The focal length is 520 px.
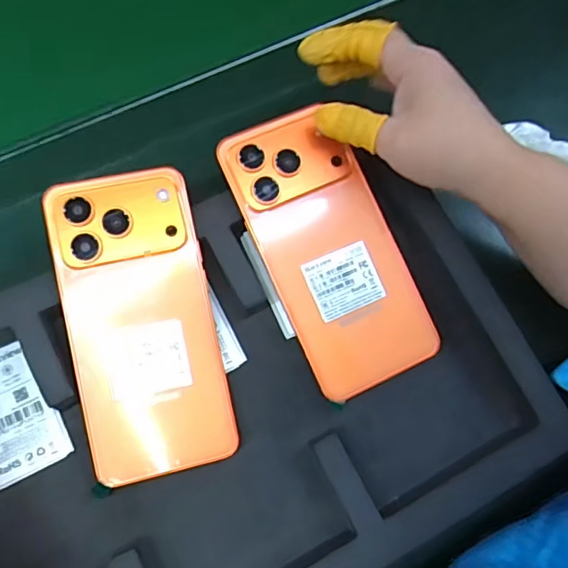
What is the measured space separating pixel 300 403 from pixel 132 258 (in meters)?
0.124

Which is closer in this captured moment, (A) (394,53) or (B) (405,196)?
(A) (394,53)

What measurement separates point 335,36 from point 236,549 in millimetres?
277

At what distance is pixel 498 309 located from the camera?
296 millimetres

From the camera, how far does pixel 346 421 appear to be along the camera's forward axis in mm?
293

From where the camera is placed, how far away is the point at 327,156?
30.4cm

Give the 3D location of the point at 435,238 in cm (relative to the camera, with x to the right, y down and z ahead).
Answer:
(8.9, -2.6, 30.3)

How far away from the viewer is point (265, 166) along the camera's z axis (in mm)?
296

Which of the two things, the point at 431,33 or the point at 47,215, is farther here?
the point at 431,33

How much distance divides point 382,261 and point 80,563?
9.00 inches

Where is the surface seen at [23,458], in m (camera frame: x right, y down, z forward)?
(-0.141, 0.095, 0.280)

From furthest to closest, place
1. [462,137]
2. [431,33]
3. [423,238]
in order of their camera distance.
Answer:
[431,33] → [423,238] → [462,137]

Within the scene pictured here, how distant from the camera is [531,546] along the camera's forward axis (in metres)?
0.233

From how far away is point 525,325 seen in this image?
298 millimetres

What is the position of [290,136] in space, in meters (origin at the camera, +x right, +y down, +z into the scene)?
(0.004, -0.086, 0.301)

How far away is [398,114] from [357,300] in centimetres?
10.4

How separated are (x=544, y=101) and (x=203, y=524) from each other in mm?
352

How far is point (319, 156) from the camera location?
304mm

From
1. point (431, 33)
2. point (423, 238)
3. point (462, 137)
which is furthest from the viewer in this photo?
point (431, 33)

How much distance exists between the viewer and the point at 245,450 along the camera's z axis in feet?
0.933

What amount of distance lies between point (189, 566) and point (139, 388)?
0.096 m

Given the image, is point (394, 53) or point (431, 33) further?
point (431, 33)

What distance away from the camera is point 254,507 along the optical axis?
277 mm
